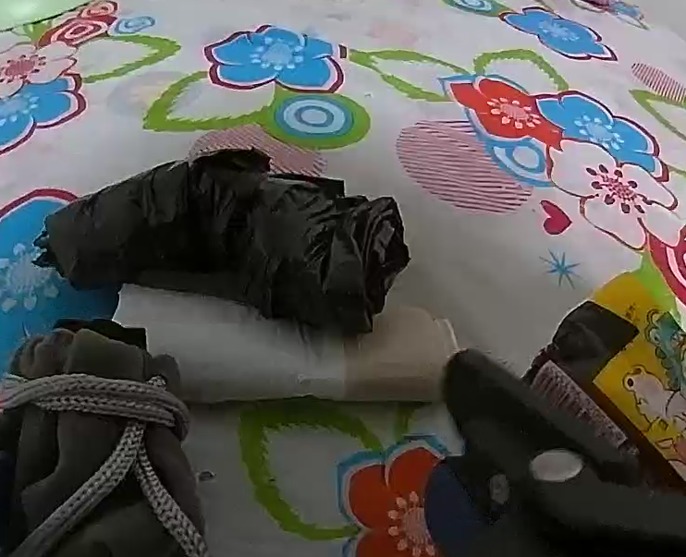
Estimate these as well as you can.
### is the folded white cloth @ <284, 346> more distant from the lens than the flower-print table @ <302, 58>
No

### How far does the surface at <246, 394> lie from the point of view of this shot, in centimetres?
Around 14.0 centimetres.

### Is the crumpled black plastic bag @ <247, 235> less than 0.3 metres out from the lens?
Yes

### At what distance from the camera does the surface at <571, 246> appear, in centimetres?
20.4 centimetres, roughly.

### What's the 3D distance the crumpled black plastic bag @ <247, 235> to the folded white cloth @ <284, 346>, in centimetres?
Looks like 3.0 centimetres.

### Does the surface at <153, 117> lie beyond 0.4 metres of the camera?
No

